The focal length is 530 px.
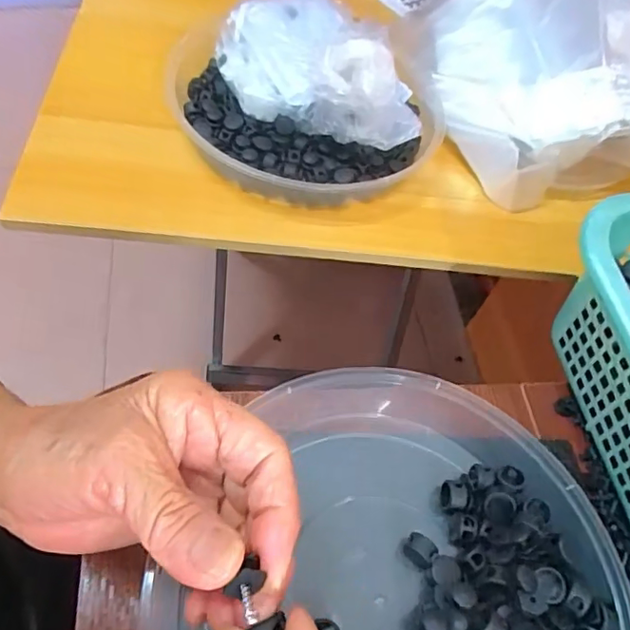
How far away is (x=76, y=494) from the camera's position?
0.556 feet

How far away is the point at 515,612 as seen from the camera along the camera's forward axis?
25.9 cm

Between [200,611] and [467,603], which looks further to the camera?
[467,603]

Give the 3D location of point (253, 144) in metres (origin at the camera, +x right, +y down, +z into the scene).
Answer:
(-0.053, -0.140, 0.446)

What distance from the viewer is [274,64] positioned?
44.4cm

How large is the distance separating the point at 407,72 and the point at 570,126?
0.16 metres

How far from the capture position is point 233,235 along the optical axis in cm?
40.9

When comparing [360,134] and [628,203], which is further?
[360,134]

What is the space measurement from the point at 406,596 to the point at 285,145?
1.137ft

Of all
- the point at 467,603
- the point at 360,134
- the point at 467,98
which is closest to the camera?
the point at 467,603

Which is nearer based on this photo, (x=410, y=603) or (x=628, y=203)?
(x=410, y=603)

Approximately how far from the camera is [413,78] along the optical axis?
0.52 metres

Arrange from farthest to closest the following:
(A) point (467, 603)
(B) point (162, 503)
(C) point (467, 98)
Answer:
1. (C) point (467, 98)
2. (A) point (467, 603)
3. (B) point (162, 503)

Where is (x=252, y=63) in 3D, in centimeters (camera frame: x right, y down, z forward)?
(-5.5, -21.3, 46.1)

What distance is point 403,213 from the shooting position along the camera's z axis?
1.489 ft

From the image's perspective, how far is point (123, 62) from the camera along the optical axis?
512mm

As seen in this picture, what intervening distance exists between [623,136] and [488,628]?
1.352 feet

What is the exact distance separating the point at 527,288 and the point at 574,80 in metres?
0.60

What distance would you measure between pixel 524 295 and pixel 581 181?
0.57m

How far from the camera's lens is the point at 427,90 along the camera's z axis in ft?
1.68

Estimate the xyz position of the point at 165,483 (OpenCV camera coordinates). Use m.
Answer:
(-0.050, 0.057, 0.173)

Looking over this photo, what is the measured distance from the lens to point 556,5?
524mm

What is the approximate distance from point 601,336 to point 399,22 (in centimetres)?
44.4
